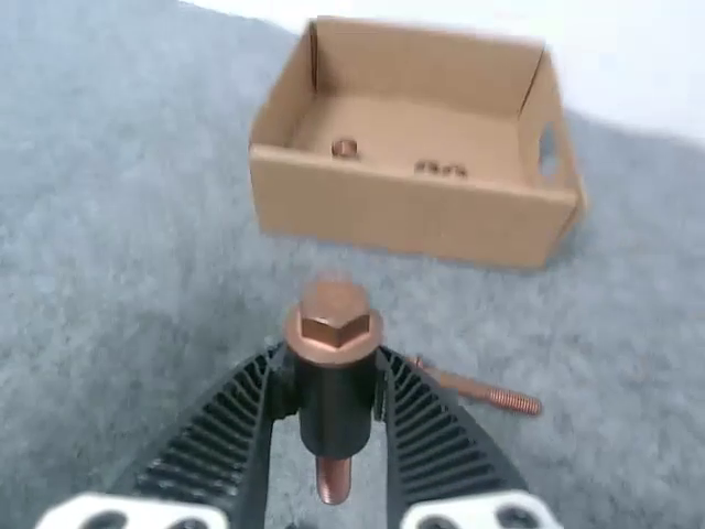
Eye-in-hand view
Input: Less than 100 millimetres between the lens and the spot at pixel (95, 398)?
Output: no
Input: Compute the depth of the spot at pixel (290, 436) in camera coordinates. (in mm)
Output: I'd estimate 247 millimetres.
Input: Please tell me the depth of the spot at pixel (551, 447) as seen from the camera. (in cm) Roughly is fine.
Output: Its depth is about 25 centimetres.
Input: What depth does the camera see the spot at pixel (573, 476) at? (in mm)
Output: Its depth is about 246 millimetres.
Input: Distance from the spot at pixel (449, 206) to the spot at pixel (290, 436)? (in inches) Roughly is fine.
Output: Around 6 inches, point to point.
